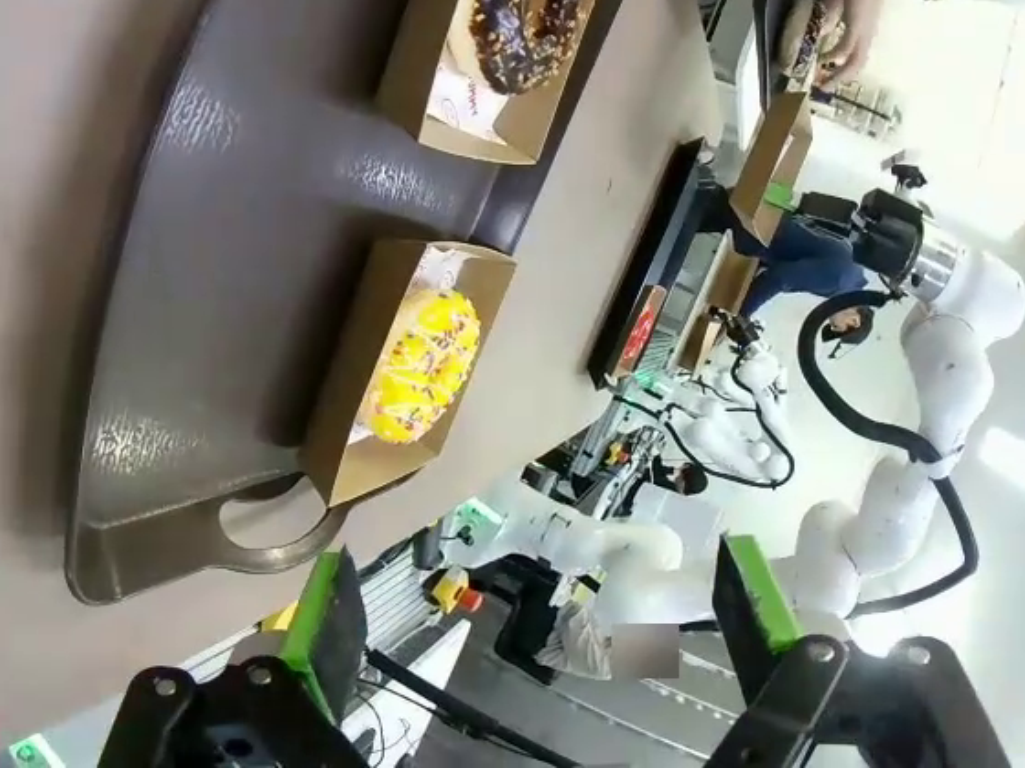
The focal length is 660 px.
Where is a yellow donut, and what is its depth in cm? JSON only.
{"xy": [432, 342], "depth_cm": 36.1}
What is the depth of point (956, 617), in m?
2.681
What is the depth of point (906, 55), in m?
4.353
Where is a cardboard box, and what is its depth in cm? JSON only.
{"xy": [485, 284], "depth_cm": 41.9}
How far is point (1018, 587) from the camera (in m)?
2.294
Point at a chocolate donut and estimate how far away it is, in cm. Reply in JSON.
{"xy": [522, 17], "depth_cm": 28.3}
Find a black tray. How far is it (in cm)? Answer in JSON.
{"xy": [275, 174], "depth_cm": 24.1}
